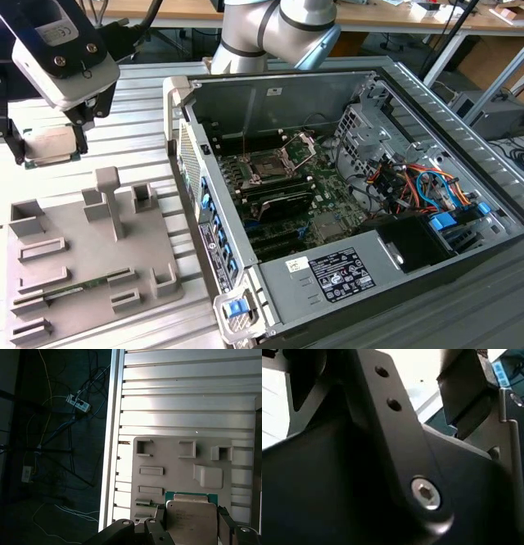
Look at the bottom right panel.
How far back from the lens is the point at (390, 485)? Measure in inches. 3
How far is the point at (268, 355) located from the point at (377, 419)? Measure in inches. 2
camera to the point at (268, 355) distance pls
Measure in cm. 11
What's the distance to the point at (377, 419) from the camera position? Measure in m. 0.08
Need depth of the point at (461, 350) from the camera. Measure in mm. 153
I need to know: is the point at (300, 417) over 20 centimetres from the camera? no
